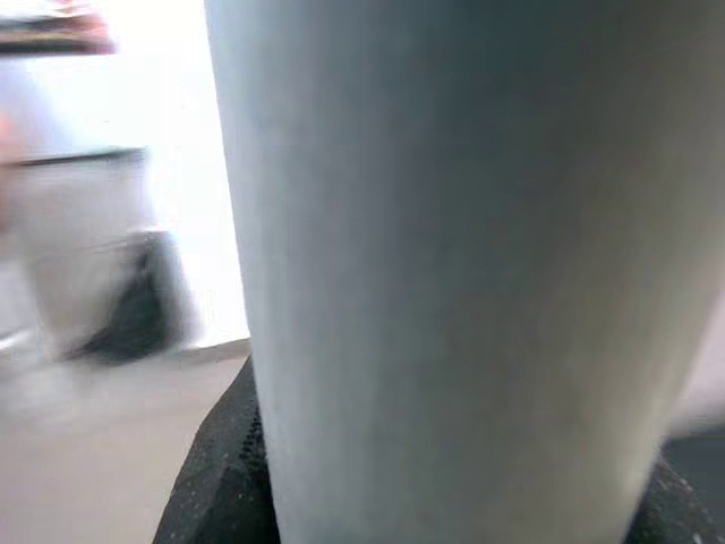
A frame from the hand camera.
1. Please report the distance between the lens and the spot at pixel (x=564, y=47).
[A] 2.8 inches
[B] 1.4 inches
B
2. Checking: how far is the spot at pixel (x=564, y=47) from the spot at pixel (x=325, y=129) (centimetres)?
2.1 centimetres
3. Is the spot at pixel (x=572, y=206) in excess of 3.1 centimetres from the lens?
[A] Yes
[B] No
A
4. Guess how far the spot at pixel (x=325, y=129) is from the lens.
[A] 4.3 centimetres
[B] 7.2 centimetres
A
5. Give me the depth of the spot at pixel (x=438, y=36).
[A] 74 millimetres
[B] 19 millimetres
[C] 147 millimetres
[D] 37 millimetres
D
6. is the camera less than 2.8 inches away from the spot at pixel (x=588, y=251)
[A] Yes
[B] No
A
